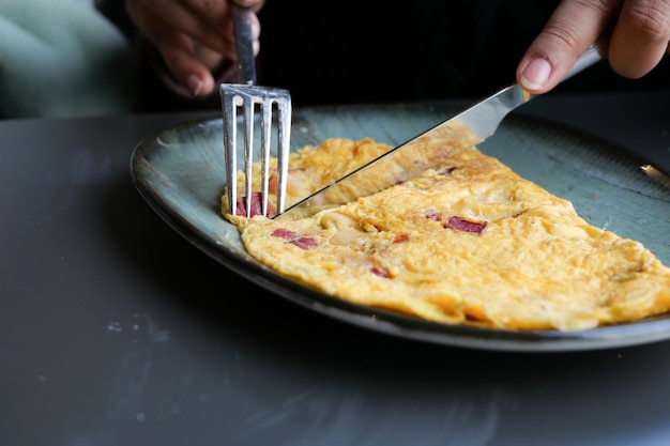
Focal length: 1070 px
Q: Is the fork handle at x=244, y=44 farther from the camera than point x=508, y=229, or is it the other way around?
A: the fork handle at x=244, y=44
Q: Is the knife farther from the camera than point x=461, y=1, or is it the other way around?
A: point x=461, y=1
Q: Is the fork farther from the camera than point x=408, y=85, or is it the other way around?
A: point x=408, y=85
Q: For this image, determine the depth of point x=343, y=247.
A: 36.5 centimetres
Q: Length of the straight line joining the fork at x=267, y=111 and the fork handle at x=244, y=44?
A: 7.9 centimetres
